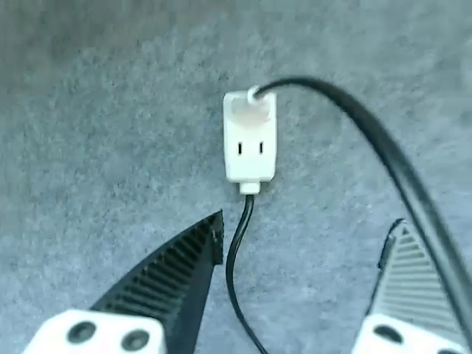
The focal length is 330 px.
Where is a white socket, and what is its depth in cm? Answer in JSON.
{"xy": [250, 141], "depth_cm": 17.7}
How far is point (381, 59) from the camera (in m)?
0.181
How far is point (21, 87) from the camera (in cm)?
23.7
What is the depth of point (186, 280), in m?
0.097
